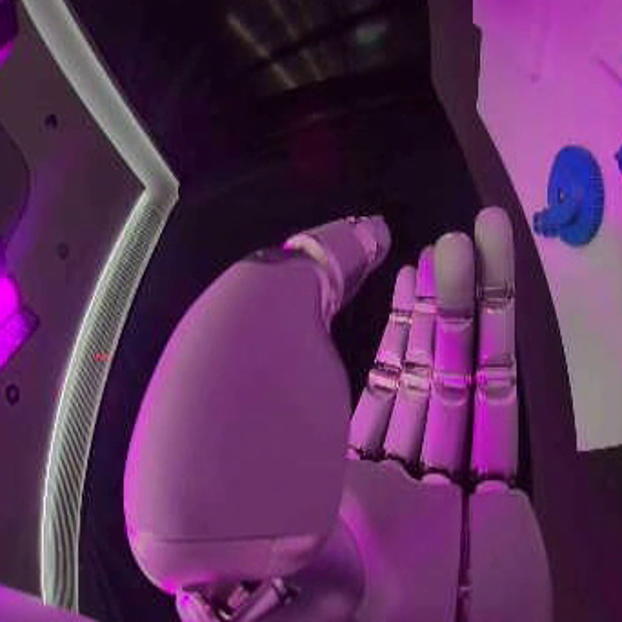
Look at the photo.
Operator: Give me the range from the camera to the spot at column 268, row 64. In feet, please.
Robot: 3.4 feet
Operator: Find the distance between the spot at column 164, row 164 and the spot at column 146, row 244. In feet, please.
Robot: 1.7 feet
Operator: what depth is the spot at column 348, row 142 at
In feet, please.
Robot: 3.5 feet
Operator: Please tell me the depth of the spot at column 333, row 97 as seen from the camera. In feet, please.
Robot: 3.6 feet
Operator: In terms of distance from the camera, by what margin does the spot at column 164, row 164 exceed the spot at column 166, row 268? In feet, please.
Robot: 0.7 feet
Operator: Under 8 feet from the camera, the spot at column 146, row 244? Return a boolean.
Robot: true
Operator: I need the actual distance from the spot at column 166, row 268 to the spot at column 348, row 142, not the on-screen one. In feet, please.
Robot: 3.8 feet
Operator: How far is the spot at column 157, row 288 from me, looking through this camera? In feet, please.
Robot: 4.3 feet
